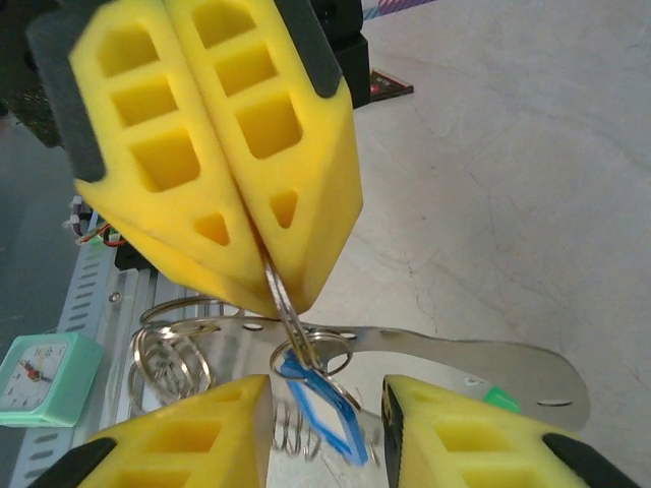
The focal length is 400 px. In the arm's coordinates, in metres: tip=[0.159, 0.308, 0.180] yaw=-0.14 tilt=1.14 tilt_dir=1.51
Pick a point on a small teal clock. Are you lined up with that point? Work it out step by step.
Small teal clock: pixel (48, 370)
Where the gripper would land if lowered vertically: (327, 396)
Error right in the image ~ -0.226 m
Error up in the image ~ 0.076 m
Image right, in the arm's axes = (cos(yaw), sin(yaw)) = (cos(-0.14), sin(-0.14)) = (0.990, -0.140)
Image up, in the arm's axes = (-sin(yaw), cos(yaw)) = (0.140, 0.990)
Move = error right * image right + error up * image up = -0.226 * (0.990, -0.140) + 0.076 * (0.140, 0.990) = (-0.213, 0.107) m
Goal = tip + move = (0.159, 0.308) + (-0.213, 0.107) = (-0.054, 0.415) m
Length of the move = sqrt((-0.213)**2 + 0.107**2) = 0.238 m
Lined up (within 0.02 m)? 0.238 >= 0.02, so no
